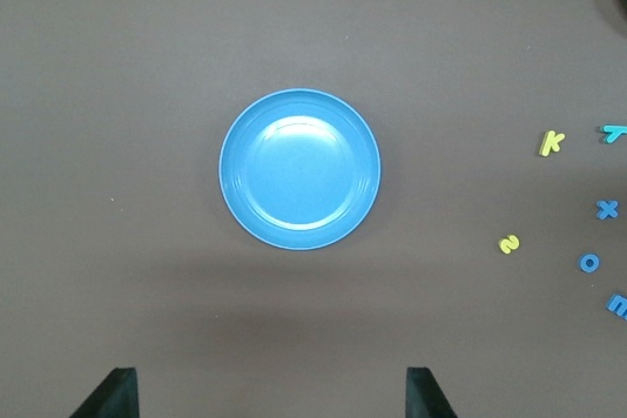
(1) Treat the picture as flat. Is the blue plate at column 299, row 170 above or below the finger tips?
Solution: Above.
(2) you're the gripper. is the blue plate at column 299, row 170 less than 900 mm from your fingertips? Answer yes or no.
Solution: Yes.
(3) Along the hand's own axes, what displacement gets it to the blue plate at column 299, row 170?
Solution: Right by 7 mm, up by 70 mm, forward by 418 mm.
